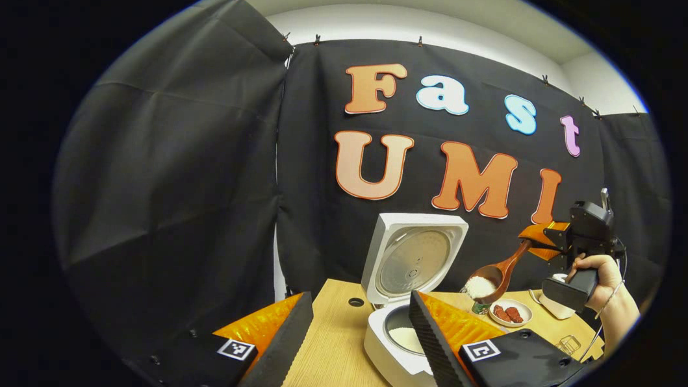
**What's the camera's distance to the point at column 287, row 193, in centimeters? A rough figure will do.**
The camera is 95 centimeters from the point at column 287, row 193.

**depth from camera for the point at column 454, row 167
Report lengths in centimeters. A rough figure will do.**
Maybe 73 centimeters.

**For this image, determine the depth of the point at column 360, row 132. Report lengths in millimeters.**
The camera is 841 millimeters from the point at column 360, row 132.

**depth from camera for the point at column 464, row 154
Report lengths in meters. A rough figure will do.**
It's 0.72 meters away.

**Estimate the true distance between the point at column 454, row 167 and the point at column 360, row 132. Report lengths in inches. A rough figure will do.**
Approximately 16 inches.

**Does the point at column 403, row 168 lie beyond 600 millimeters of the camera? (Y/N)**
Y

